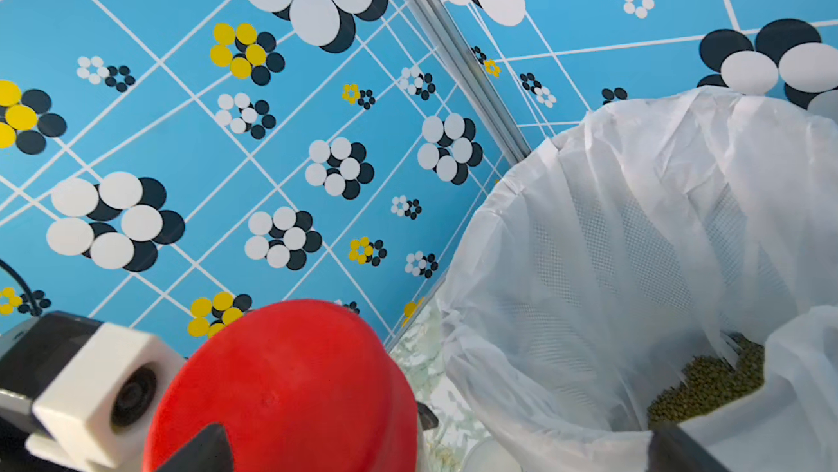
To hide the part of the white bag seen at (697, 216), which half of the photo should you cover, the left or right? right
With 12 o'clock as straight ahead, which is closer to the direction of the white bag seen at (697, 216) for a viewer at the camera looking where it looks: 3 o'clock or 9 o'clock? 3 o'clock
